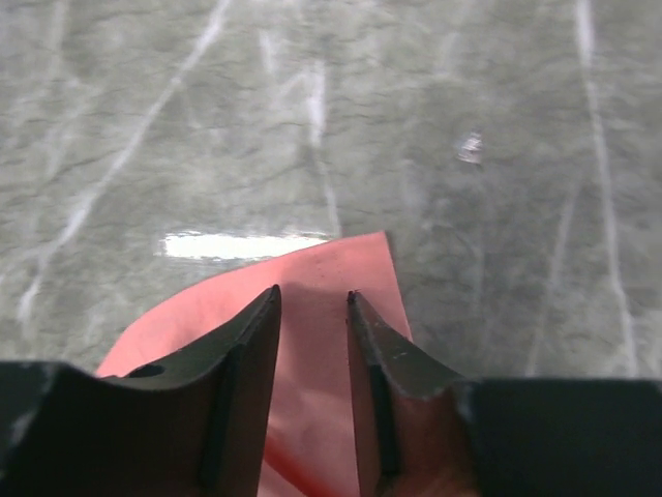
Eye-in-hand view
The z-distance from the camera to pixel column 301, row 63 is 15.4 cm.
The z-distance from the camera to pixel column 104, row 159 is 16.3 cm.
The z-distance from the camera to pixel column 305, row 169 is 15.5 cm.
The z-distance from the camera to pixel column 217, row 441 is 6.7 cm.
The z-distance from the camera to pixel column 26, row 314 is 16.8 cm.
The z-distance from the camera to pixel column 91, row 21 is 16.1 cm.
